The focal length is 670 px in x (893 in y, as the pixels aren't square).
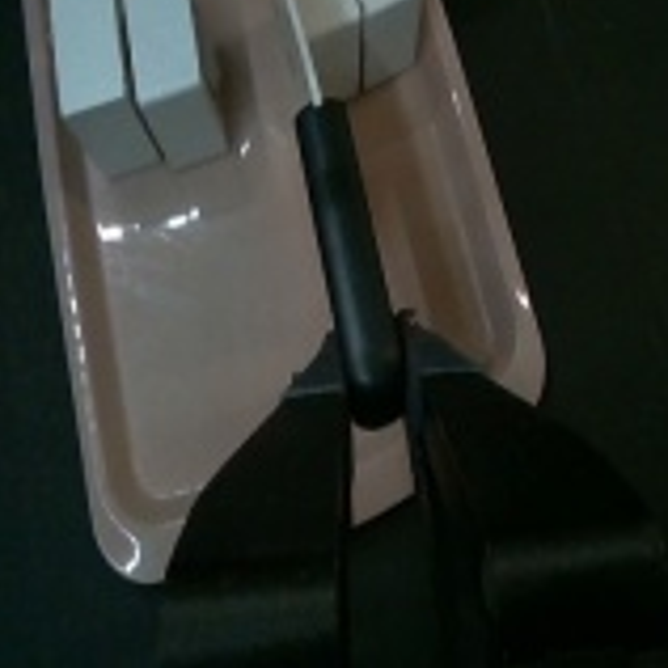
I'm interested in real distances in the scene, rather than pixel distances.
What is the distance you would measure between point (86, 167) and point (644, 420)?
19.6 centimetres

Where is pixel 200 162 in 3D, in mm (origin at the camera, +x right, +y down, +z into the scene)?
(-45, -44, 225)

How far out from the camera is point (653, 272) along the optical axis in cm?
21.9

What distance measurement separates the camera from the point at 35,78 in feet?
0.728

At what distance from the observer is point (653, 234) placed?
220mm

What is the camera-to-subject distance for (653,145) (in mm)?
225

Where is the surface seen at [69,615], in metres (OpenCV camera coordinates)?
(-0.079, 0.063, 0.208)

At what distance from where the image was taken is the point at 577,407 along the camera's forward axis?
213 mm

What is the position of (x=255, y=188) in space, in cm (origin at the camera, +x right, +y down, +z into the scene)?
(-2.6, -3.7, 22.4)

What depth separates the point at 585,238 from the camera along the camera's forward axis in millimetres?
221

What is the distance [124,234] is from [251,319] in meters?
0.048

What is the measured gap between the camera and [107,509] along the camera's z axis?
20.2cm

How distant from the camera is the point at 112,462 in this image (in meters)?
0.207

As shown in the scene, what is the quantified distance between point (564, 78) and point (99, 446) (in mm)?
181

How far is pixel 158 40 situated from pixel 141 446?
9.3 cm

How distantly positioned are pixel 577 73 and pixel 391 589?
0.148 metres

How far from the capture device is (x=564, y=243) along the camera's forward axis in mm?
221

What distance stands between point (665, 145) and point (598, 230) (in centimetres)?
3.6
